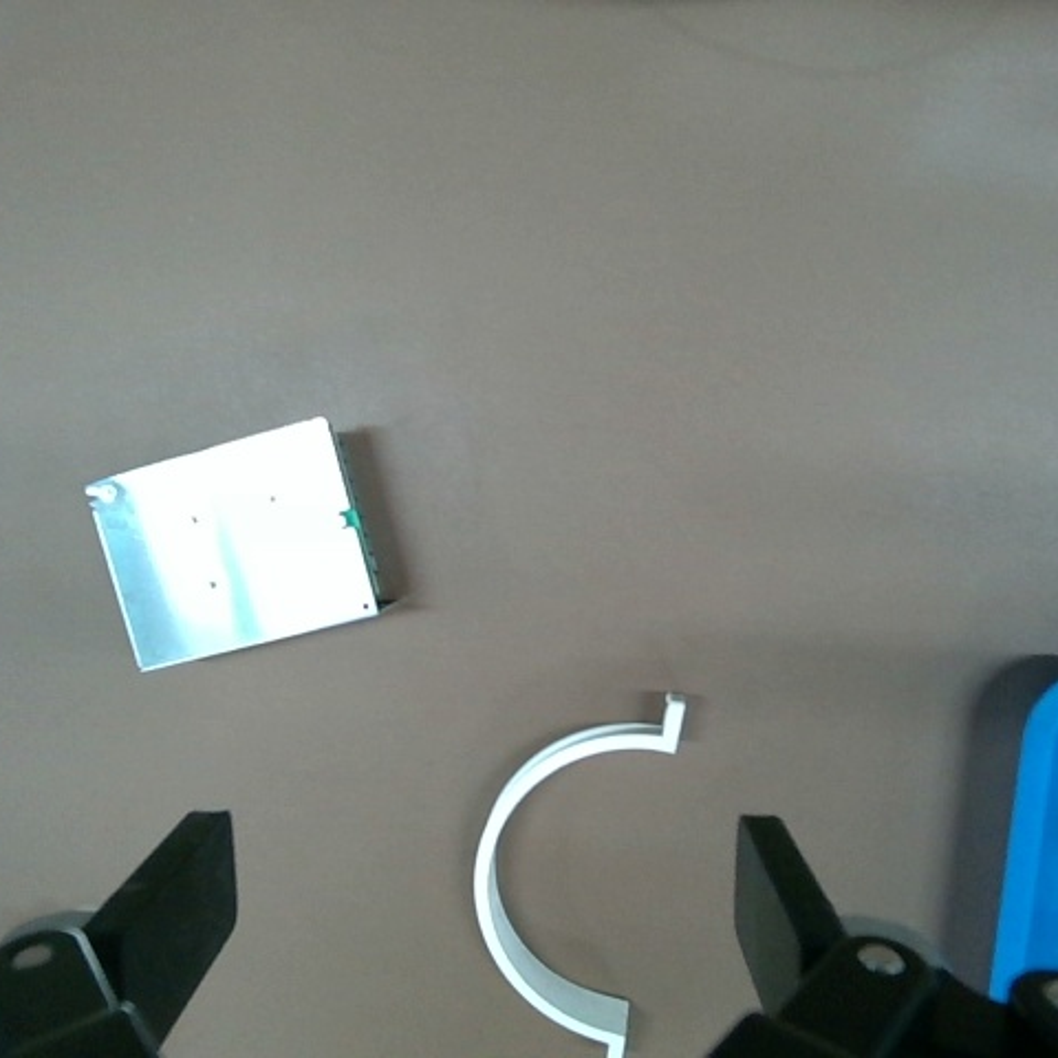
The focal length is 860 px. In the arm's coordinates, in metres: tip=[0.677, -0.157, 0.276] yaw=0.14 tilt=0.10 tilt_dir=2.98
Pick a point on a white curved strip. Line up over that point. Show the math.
White curved strip: at (578, 1008)
Spot straight below the gripper: (573, 626)
Gap right in the image ≈ 0.000 m
Gap up in the image ≈ -0.200 m
Image right, in the arm's axes = (cos(yaw), sin(yaw)) = (cos(0.14), sin(0.14)) = (0.990, 0.140)
Image up, in the arm's axes = (-sin(yaw), cos(yaw)) = (-0.140, 0.990)
Move = gap right × image right + gap up × image up = 0.000 × (0.990, 0.140) + (-0.200) × (-0.140, 0.990) = (0.028, -0.198) m
Goal = tip + move = (0.677, -0.157) + (0.028, -0.198) = (0.705, -0.355) m
Distance to move = √(0.028² + (-0.198)²) = 0.200 m
Lined up already (within 0.02 m)? 0.200 ≥ 0.02, so no
